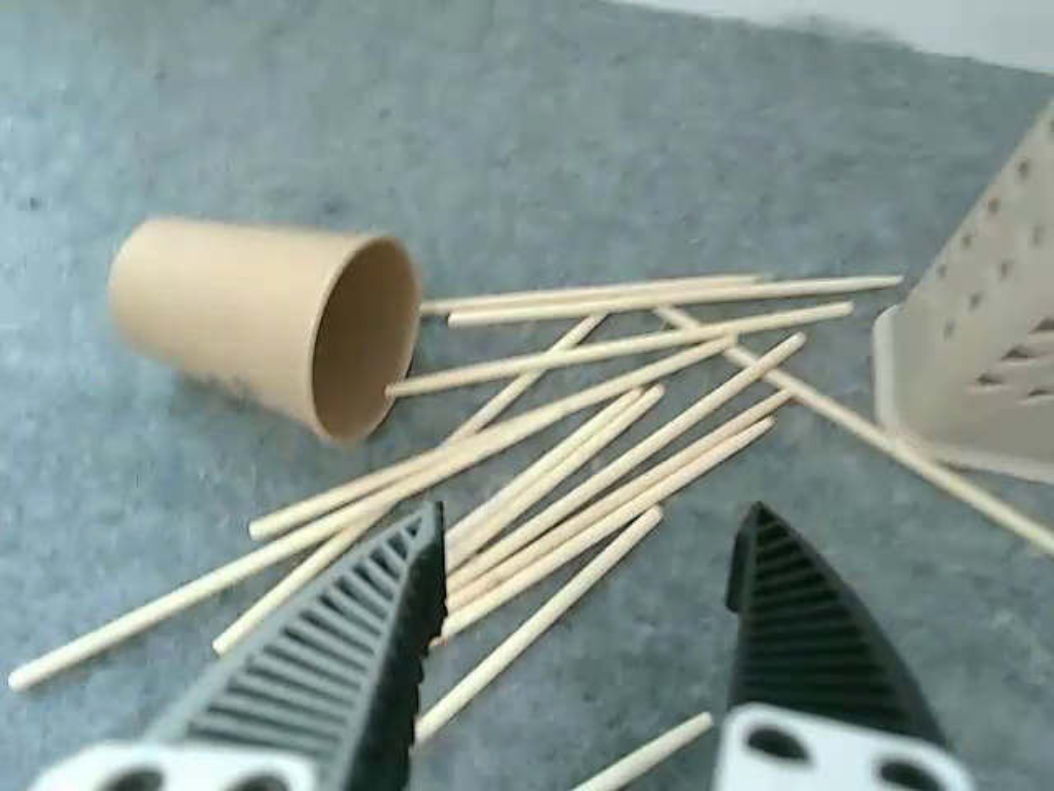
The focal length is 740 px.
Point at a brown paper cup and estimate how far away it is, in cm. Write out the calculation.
Pixel: (290, 317)
Opposite edges: (254, 398), (270, 228)
Span in the image = √((270 − 254)² + (398 − 228)²) = 171 px
Actual span ≈ 5.0 cm
Depth = focal length × actual span ÷ span in the image = 740 × 5.0 ÷ 171 = 21.6 cm
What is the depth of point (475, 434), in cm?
24.9
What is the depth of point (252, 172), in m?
0.30
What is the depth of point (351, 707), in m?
0.08
